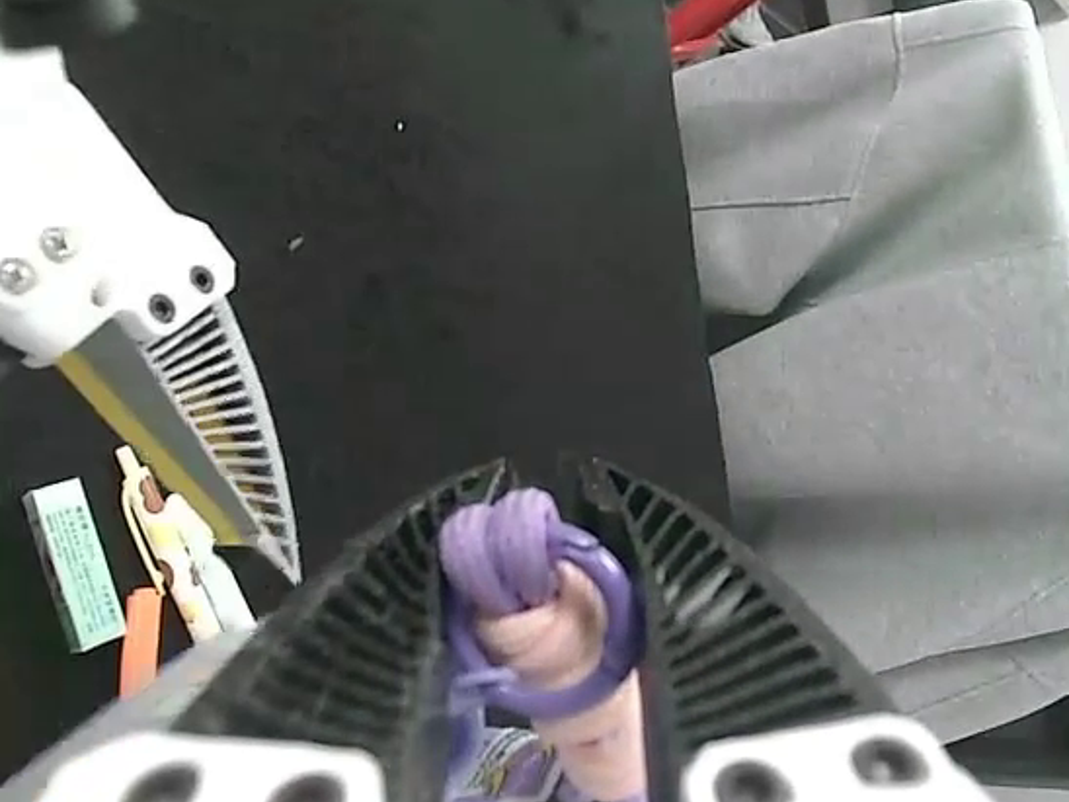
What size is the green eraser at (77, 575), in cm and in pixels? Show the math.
True size ~ 6.1 cm
Edge pixels: (50, 487), (100, 645)
Size in pixels = sqrt((100 - 50)**2 + (645 - 487)**2) = 166 px
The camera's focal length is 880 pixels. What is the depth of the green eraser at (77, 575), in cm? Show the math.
Depth = focal length * true size / size in pixels = 880 * 6.1 / 166 = 32.3 cm
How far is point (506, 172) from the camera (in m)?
0.568
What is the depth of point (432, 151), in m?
0.527
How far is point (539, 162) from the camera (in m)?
0.594
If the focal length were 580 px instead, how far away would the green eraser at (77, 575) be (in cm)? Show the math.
Depth = focal length * true size / size in pixels = 580 * 6.1 / 166 = 21.3 cm
